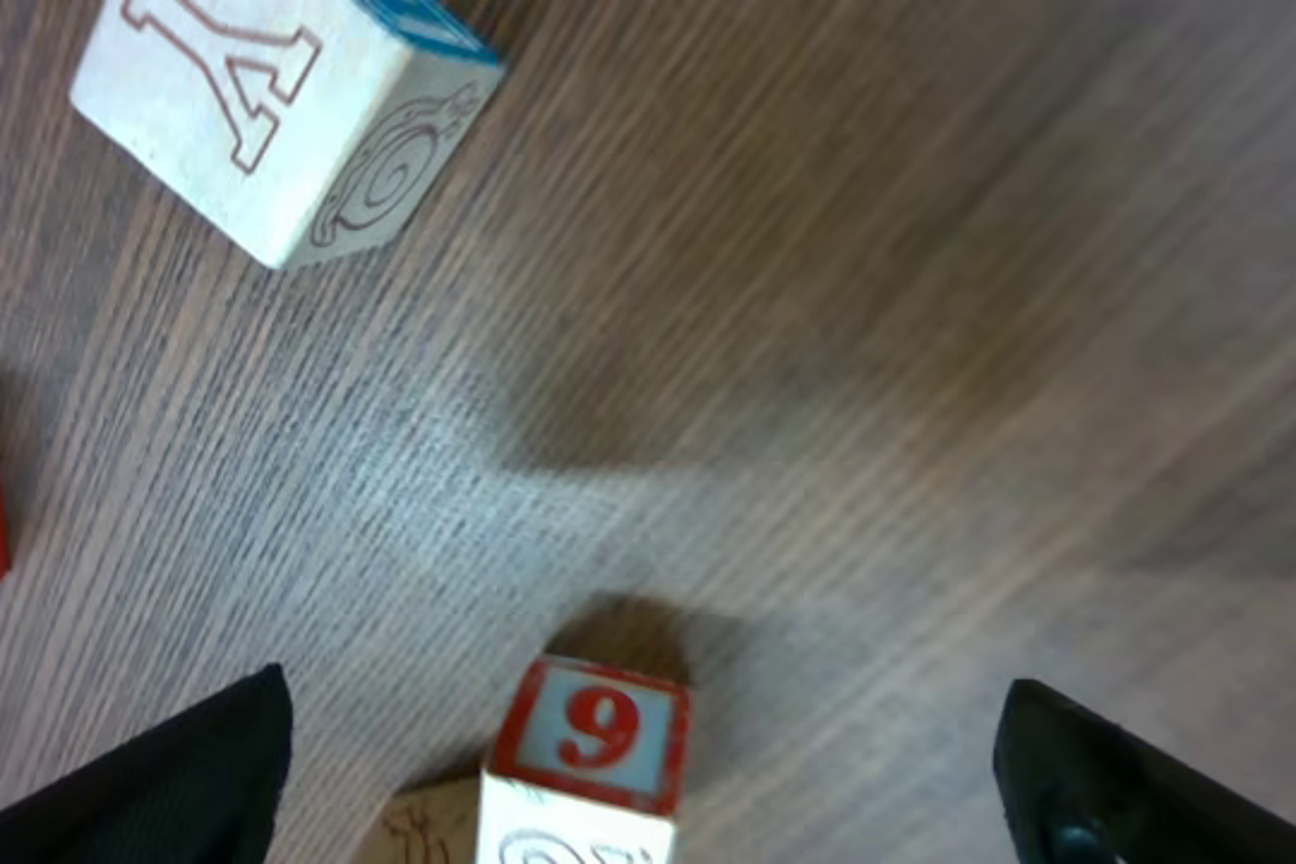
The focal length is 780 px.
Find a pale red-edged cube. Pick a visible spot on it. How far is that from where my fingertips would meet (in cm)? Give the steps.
Where the fingertips would meet: at (641, 715), depth ≈ 9.5 cm
Pale red-edged cube: at (584, 766), depth ≈ 11.6 cm
Forward = object depth - fingertip depth = 11.6 - 9.5 = 2.1 cm
Right of the fingertips ≈ -0.9 cm
Down from the fingertips ≈ 1.6 cm
Distance = sqrt(forward^2 + right^2 + down^2) = sqrt(2.1^2 + (-0.9)^2 + 1.6^2) = 2.8 cm
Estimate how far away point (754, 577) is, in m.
0.127
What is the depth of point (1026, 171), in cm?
9.8
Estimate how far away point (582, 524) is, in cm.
12.9
